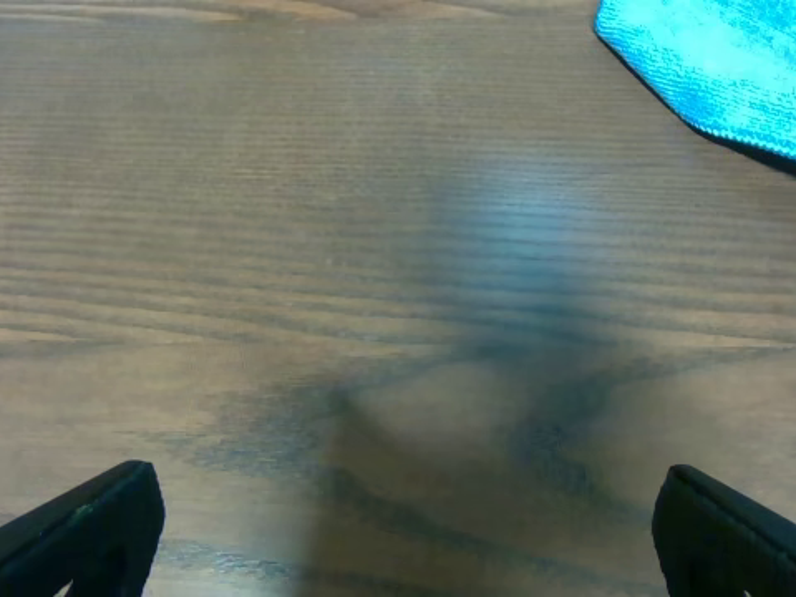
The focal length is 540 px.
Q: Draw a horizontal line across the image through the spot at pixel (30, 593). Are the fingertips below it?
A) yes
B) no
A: B)
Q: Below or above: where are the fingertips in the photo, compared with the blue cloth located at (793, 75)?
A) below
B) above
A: A)
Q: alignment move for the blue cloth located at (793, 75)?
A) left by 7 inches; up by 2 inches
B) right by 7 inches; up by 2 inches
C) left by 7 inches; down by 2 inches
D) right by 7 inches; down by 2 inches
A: B)
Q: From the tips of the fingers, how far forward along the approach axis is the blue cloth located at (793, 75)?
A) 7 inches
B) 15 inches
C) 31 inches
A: A)
